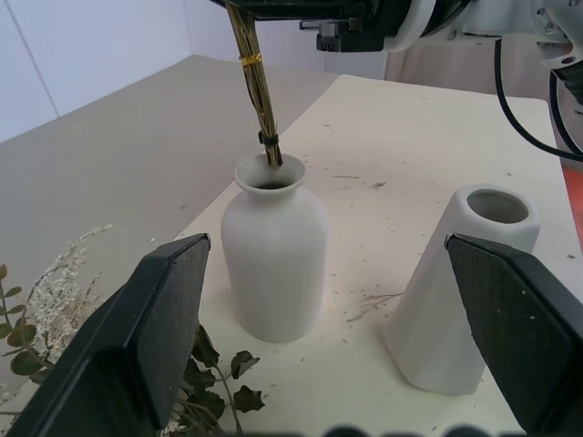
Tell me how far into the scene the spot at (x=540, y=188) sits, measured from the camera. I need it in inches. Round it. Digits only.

17

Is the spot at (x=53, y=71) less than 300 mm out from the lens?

no

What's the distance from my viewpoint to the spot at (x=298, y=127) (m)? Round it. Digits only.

0.58

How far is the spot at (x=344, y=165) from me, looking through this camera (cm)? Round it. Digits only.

48

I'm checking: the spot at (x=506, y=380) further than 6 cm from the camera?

yes

